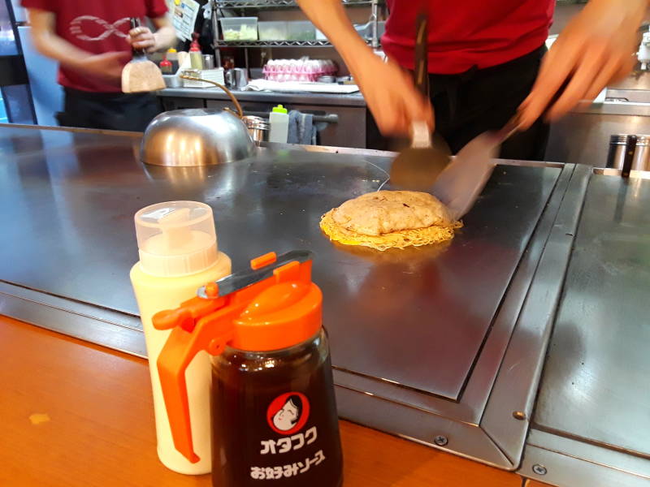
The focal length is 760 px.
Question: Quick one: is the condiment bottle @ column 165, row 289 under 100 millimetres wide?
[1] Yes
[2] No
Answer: 1

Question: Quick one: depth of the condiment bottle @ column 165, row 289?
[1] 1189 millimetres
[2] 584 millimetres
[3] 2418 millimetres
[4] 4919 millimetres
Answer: 2

